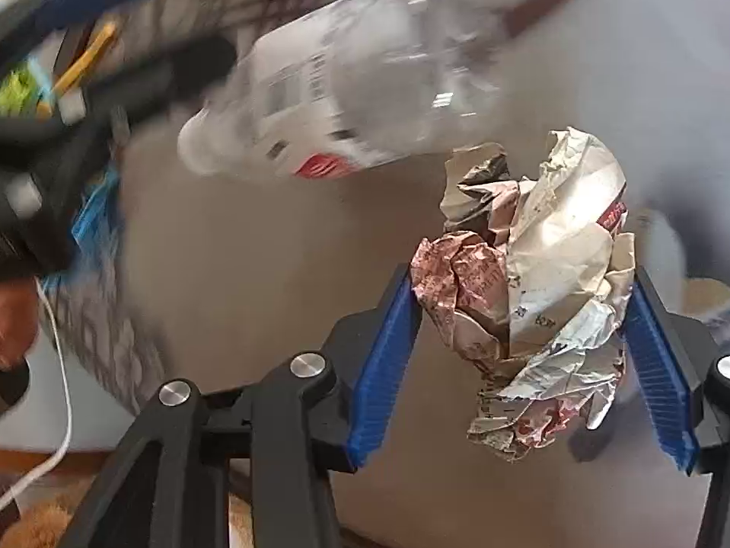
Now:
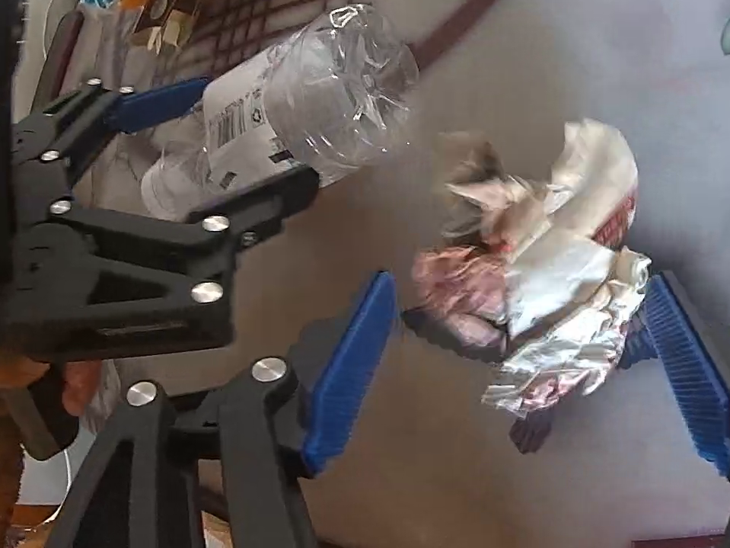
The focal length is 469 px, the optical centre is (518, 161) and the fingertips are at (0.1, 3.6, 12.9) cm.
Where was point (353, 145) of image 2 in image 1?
[426, 128]
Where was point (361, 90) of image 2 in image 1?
[442, 67]
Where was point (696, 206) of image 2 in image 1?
out of view
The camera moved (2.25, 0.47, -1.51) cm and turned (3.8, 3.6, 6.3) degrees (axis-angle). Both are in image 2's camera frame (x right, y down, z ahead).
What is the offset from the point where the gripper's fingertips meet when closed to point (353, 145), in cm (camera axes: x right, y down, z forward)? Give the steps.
Match in image 1: (426, 128)
Lens distortion: too large to triangulate
Depth by eye ≈ 15.6 cm
Right of the camera ≈ -5.7 cm
Down from the camera ≈ -0.6 cm
Offset = (right, down, depth) − fingertips = (-5.7, -0.6, 15.6) − (0.1, 3.6, 12.9) = (-5.8, -4.2, 2.7) cm
Between the fingers? no
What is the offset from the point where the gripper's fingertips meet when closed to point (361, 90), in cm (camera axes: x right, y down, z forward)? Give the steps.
Match in image 1: (442, 67)
Lens distortion: too large to triangulate
Depth by eye ≈ 15.3 cm
Right of the camera ≈ -5.4 cm
Down from the camera ≈ -2.4 cm
Offset = (right, down, depth) − fingertips = (-5.4, -2.4, 15.3) − (0.1, 3.6, 12.9) = (-5.5, -6.0, 2.4) cm
Between the fingers? no
